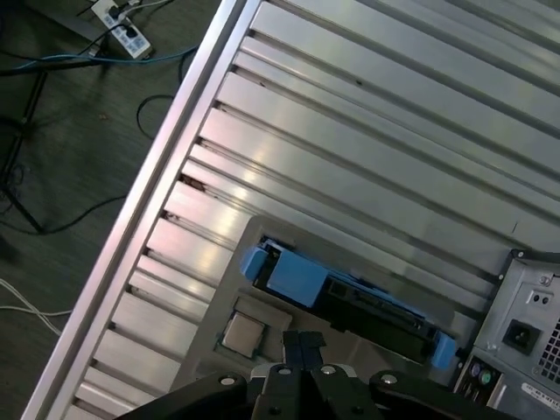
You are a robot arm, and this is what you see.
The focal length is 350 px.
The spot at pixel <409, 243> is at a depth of 34.1cm.
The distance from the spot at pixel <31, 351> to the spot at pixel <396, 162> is 135.7cm.
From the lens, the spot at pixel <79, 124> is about 117.6cm away.
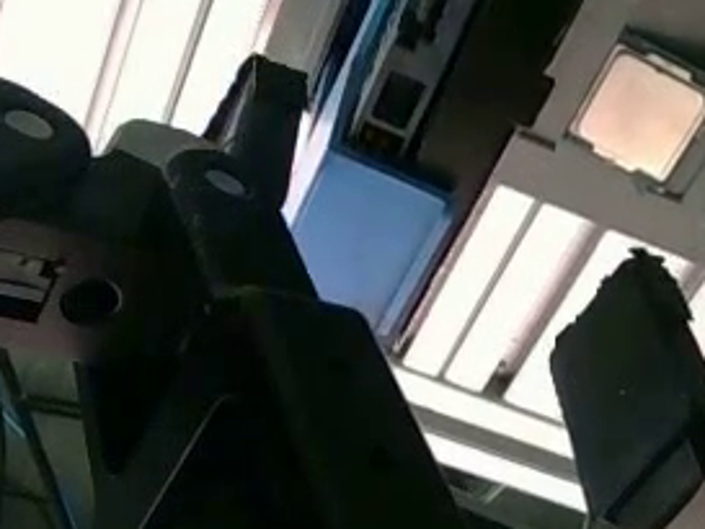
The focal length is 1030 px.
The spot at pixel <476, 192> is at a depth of 15.6cm.
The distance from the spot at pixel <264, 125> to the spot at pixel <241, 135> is 0.4cm.
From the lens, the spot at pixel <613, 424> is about 13.4cm away.
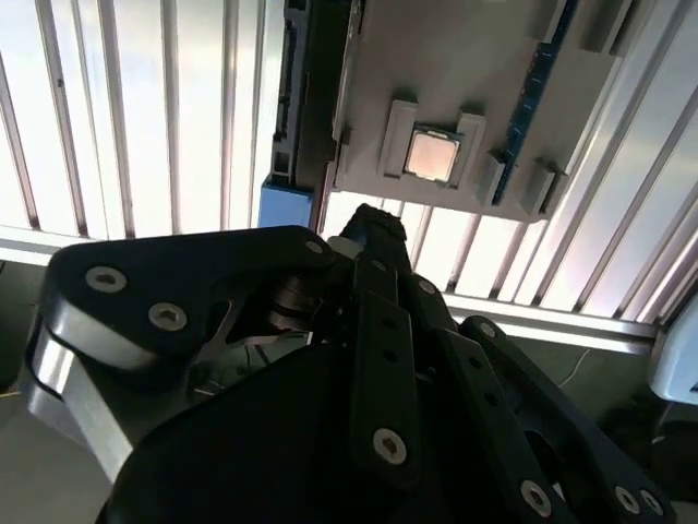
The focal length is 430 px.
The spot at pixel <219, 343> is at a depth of 9.4cm.
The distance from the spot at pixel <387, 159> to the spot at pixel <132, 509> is 28.2cm.
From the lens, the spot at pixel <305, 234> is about 11.7cm away.
